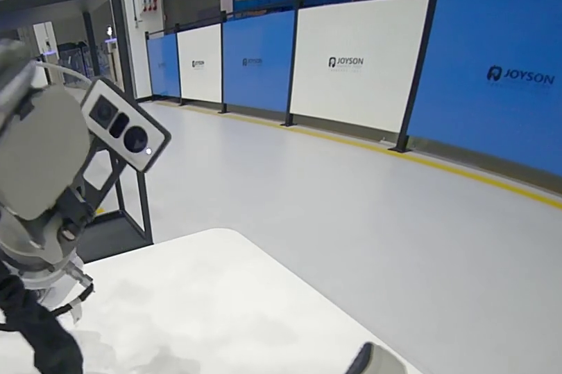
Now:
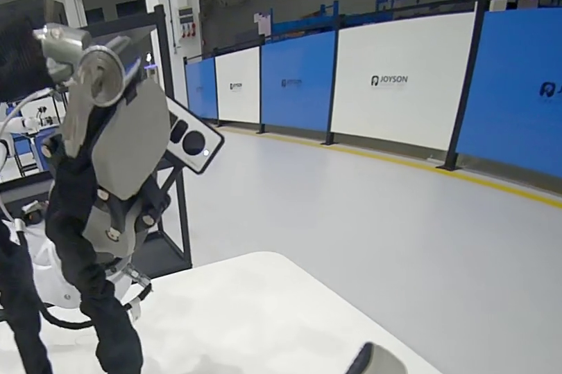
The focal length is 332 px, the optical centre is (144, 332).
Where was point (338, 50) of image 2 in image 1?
[297, 30]
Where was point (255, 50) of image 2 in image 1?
[217, 27]
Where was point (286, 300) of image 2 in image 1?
[239, 275]
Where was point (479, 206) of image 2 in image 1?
[427, 187]
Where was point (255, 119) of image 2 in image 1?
[217, 98]
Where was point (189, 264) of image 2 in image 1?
[150, 242]
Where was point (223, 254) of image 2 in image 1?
[184, 231]
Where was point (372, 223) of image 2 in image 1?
[328, 204]
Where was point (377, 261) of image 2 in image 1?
[331, 240]
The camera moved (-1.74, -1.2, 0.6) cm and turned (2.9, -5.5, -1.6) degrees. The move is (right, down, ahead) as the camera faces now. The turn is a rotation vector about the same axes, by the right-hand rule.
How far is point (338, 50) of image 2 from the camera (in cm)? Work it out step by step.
Same point in image 1: (297, 30)
Lens distortion: too large to triangulate
Depth by eye ~ 320.1 cm
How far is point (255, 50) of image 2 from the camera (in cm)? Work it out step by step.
Same point in image 1: (217, 27)
Lens distortion: too large to triangulate
Depth by eye ~ 401.4 cm
